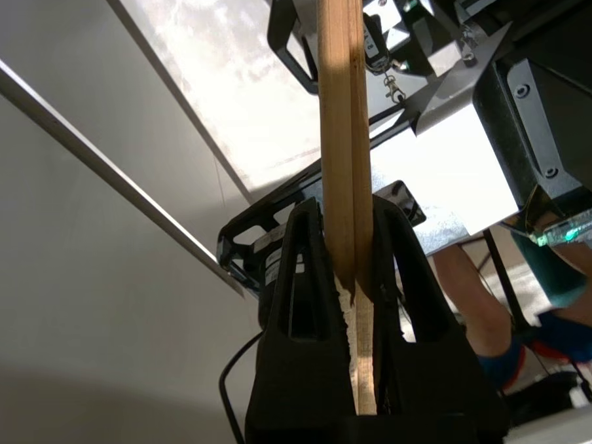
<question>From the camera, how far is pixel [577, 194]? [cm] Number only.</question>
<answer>37.6</answer>
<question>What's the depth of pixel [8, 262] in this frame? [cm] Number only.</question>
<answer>28.3</answer>
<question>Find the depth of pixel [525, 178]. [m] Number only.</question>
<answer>0.362</answer>
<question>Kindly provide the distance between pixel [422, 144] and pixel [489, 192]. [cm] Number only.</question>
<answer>8.1</answer>
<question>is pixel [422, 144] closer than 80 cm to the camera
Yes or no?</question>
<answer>yes</answer>
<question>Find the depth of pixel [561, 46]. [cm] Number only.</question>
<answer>28.7</answer>
